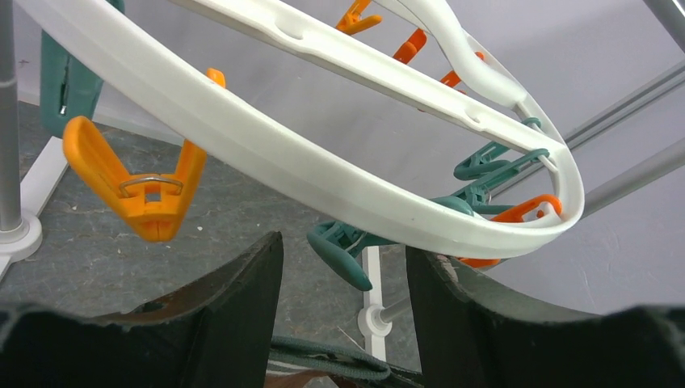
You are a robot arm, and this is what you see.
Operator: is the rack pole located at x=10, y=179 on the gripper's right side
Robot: no
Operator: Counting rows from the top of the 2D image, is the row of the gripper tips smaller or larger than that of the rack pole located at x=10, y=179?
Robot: larger
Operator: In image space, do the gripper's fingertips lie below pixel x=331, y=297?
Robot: no
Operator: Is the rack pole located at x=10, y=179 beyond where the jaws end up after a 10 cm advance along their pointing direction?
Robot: yes
